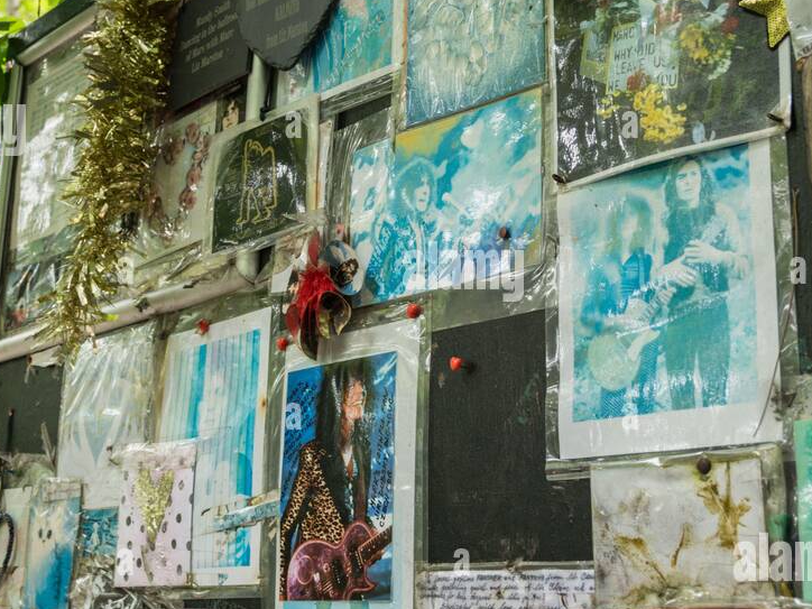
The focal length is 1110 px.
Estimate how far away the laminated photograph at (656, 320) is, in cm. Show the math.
Edges: (668, 162), (668, 454)
True size ≈ 33.7 cm
Size in the image = 454 - 162 = 292 px
Distance = focal length * true size / size in the image = 1110 * 33.7 / 292 = 128.1 cm
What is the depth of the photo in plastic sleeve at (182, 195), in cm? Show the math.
Edges: (213, 103), (139, 267)
True size ≈ 34.2 cm
Size in the image = sqrt((213 - 139)^2 + (267 - 103)^2) = 180 px
Distance = focal length * true size / size in the image = 1110 * 34.2 / 180 = 210.9 cm
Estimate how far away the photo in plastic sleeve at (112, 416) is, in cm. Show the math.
Edges: (113, 334), (95, 508)
True size ≈ 34.1 cm
Size in the image = sqrt((113 - 95)^2 + (508 - 334)^2) = 175 px
Distance = focal length * true size / size in the image = 1110 * 34.1 / 175 = 216.3 cm
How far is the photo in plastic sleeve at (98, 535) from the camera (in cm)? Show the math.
Edges: (97, 508), (97, 557)
True size ≈ 9.1 cm
Size in the image = 557 - 508 = 49 px
Distance = focal length * true size / size in the image = 1110 * 9.1 / 49 = 206.1 cm
